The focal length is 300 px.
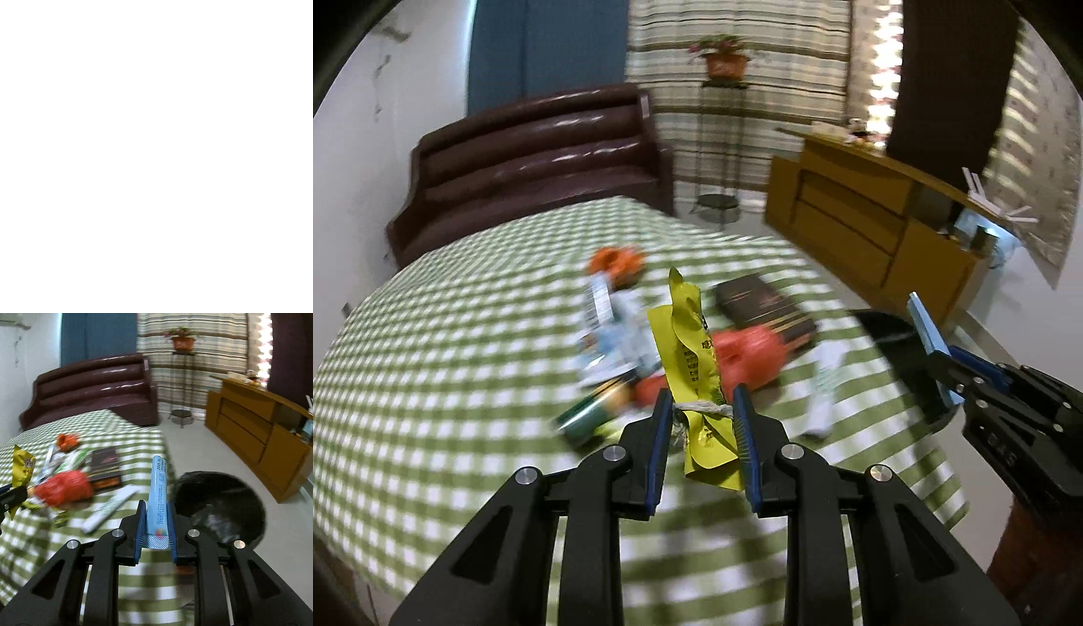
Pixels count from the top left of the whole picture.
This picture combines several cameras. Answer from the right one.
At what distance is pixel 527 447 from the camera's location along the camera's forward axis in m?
0.163

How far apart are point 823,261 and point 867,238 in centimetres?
34.3

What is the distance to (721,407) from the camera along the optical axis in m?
0.114

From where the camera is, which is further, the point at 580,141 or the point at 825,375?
the point at 580,141

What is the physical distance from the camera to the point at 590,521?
0.169 feet

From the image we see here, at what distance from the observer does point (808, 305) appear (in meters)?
0.282

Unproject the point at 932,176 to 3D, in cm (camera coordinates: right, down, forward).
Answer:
(113.9, -72.8, 99.0)

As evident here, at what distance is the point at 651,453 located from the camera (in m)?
0.080

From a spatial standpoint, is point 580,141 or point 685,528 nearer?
point 685,528

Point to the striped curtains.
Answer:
(781, 69)

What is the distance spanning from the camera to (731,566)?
0.389ft

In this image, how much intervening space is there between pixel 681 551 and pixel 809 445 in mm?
106

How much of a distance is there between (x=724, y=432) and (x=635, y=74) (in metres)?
2.456

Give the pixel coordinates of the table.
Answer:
[433,337]

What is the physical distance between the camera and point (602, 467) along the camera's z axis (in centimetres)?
7.0

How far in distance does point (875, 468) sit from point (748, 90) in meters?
2.209

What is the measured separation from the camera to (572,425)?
0.157 m

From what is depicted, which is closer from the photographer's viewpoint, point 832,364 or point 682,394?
point 682,394

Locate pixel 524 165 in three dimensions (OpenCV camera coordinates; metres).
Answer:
(-1.178, -1.043, 1.478)
